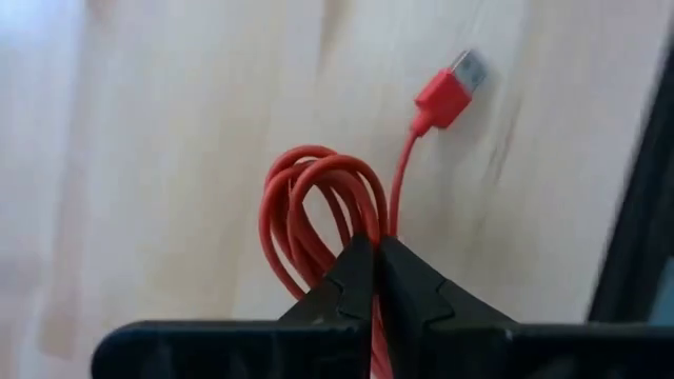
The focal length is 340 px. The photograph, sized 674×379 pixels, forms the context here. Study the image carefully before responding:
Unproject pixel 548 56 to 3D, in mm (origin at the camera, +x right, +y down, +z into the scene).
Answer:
(77, -50, 125)

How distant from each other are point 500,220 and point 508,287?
2.8cm

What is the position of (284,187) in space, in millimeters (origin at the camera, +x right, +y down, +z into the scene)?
(-17, -1, 104)

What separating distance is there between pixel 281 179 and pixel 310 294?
45 millimetres

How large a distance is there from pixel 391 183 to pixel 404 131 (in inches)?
0.82

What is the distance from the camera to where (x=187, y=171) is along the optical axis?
13.7 cm

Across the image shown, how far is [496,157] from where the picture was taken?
0.13 meters

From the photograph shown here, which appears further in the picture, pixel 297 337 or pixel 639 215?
pixel 639 215

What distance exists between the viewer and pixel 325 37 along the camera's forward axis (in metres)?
0.13

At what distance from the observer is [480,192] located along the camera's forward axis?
0.13 meters

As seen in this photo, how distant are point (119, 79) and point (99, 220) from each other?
0.193 feet

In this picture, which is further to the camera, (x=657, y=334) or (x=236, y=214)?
(x=236, y=214)

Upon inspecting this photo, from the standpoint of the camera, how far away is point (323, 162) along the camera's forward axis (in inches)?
3.89

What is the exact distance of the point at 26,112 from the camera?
137 mm

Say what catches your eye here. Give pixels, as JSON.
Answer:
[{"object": "coiled red USB cable", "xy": [321, 217]}]

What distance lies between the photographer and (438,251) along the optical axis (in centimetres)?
13.6

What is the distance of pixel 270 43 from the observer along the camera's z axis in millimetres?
129
